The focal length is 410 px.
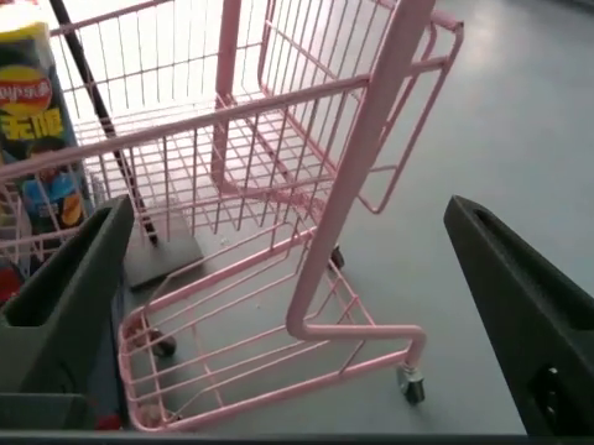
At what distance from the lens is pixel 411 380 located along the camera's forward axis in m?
0.811

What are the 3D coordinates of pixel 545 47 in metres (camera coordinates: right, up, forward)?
(1.137, 0.810, 2.022)

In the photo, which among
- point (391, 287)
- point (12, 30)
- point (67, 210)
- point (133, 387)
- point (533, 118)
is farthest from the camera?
point (533, 118)

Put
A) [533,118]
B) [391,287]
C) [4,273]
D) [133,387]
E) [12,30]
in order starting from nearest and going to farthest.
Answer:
[12,30] < [4,273] < [133,387] < [391,287] < [533,118]

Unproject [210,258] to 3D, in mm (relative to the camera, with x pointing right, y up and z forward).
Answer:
(-243, -104, 1135)

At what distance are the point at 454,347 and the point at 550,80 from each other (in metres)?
1.399

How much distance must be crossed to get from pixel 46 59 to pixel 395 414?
0.861m

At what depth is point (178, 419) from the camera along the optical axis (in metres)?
0.803

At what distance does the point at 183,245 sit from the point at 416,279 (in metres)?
0.644

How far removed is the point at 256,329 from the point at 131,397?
31.1cm

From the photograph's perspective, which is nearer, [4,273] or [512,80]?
[4,273]

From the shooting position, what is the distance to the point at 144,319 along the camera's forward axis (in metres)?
0.878

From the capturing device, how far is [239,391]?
0.866m

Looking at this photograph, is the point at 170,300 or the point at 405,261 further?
the point at 405,261

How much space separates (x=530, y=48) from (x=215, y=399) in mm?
2068

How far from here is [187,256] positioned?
1138 mm

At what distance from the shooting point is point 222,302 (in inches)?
39.67

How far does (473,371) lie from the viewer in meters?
0.934

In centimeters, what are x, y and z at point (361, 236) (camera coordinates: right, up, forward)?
(18.2, -4.2, 120.4)

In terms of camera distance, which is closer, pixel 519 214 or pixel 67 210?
pixel 67 210

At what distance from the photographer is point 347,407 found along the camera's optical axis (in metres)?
0.870

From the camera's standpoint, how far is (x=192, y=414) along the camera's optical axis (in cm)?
81.8

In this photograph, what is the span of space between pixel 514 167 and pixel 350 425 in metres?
1.028
